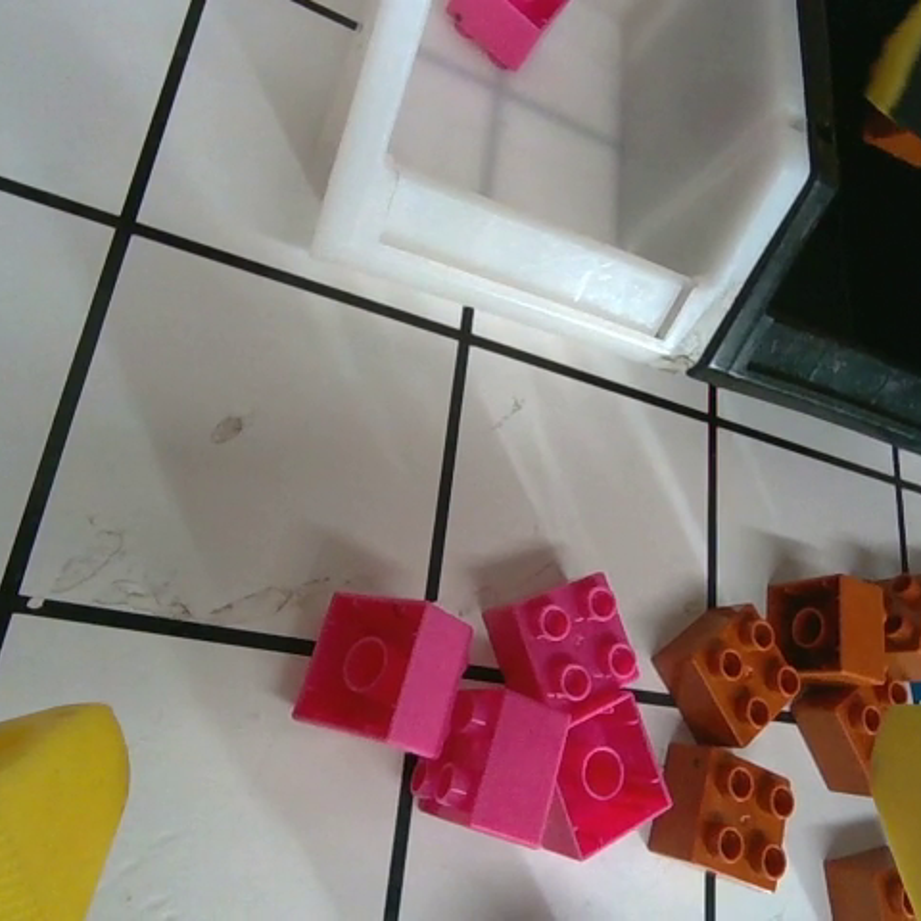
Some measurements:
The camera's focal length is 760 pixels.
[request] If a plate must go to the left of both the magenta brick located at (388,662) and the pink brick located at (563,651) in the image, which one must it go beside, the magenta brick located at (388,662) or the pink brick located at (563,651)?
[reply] the magenta brick
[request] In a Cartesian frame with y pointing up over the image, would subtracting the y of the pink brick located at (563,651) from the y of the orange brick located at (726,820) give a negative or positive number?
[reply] negative
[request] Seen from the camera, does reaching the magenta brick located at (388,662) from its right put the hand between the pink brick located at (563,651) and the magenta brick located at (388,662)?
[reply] yes
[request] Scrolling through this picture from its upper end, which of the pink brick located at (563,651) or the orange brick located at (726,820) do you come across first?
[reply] the pink brick
